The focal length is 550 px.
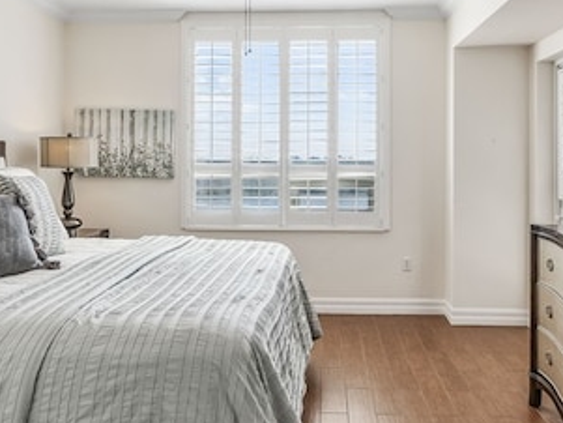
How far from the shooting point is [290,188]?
4670 millimetres

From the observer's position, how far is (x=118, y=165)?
472 centimetres

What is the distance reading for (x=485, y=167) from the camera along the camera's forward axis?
419 centimetres

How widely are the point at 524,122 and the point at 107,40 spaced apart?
11.6 ft

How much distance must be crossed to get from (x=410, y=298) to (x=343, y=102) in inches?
68.6

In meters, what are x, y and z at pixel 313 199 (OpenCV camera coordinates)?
(0.28, -0.12, 4.67)

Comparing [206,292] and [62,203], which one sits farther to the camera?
[62,203]

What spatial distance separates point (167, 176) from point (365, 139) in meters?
1.71

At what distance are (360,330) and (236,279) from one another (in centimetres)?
209

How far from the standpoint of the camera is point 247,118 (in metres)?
4.65

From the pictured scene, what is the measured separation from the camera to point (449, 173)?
4359mm

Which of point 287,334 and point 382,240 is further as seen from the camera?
point 382,240

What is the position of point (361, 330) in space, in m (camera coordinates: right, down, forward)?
(0.62, 0.88, 4.24)

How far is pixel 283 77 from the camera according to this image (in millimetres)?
4570

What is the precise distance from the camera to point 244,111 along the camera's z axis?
4.65 m

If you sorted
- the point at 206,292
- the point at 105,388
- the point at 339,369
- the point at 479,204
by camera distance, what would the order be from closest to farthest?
1. the point at 105,388
2. the point at 206,292
3. the point at 339,369
4. the point at 479,204

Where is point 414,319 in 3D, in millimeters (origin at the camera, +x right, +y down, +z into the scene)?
(1091, 860, 4523)

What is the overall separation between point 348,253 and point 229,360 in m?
3.12

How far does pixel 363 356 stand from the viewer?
369 cm

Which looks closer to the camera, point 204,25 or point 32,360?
point 32,360

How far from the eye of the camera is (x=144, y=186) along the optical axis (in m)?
4.76

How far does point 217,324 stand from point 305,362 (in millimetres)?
1448

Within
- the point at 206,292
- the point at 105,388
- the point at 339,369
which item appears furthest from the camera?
the point at 339,369
